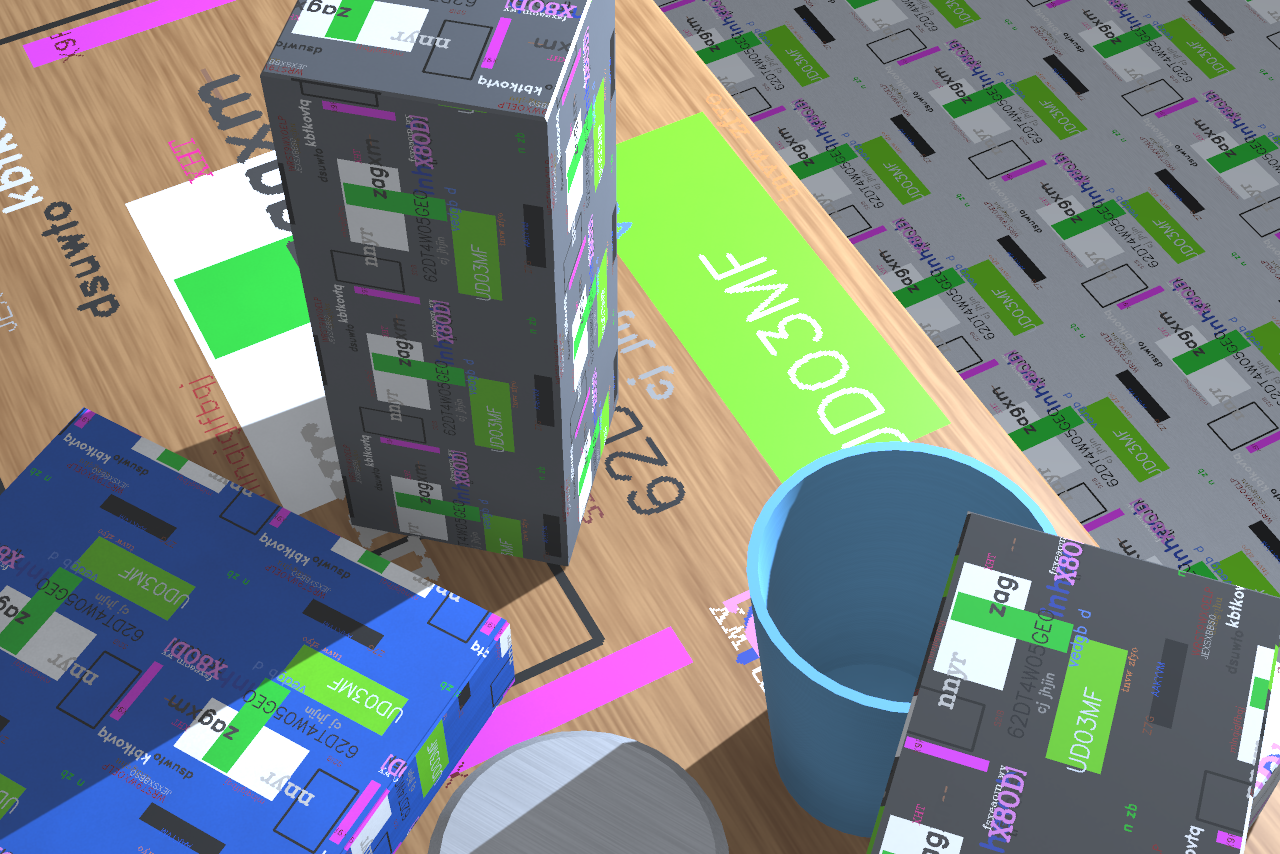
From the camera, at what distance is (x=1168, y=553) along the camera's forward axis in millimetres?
1683

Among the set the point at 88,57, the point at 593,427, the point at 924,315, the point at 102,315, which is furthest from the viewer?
the point at 924,315

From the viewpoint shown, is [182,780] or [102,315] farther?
[102,315]

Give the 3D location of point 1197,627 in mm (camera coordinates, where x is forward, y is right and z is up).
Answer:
(374, 107, -39)

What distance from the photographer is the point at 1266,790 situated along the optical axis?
1.764ft

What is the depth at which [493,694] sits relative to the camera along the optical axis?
0.598 metres

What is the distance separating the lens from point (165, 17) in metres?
0.799

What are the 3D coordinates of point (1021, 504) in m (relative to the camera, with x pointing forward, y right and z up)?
(0.532, 0.105, -0.021)

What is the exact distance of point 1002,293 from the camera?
1.863 meters

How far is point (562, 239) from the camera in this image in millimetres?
524

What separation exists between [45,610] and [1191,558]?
1.278 meters

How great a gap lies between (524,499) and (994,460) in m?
0.167

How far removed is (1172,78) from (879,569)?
1599 mm

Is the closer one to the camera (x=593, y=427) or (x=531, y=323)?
(x=531, y=323)

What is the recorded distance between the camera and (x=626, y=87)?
0.775 meters

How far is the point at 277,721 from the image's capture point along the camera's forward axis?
0.563 metres

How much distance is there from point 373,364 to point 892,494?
156mm
